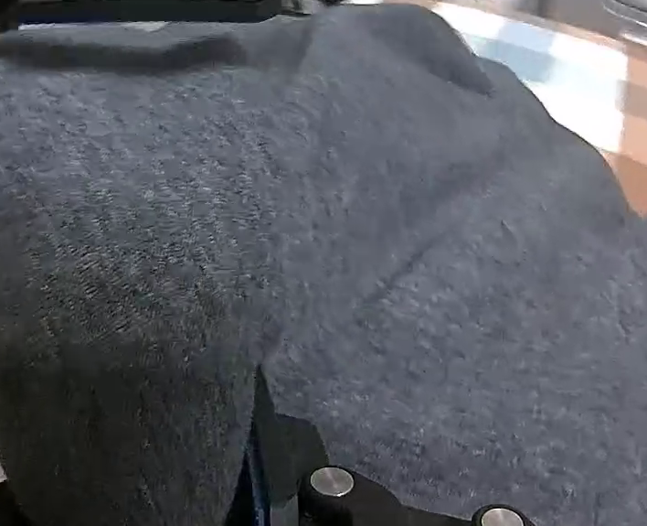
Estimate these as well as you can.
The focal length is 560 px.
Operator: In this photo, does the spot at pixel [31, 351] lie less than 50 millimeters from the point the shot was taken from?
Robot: No.
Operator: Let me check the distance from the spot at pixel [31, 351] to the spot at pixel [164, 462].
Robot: 24 millimeters.
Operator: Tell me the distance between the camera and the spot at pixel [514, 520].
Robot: 74 millimeters.
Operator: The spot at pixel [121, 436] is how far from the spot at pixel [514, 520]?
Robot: 58 millimeters.
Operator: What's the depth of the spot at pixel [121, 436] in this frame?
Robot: 70 millimeters.
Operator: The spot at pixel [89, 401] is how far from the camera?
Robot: 70 millimeters.
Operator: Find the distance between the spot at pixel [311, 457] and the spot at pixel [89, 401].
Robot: 36 millimeters.
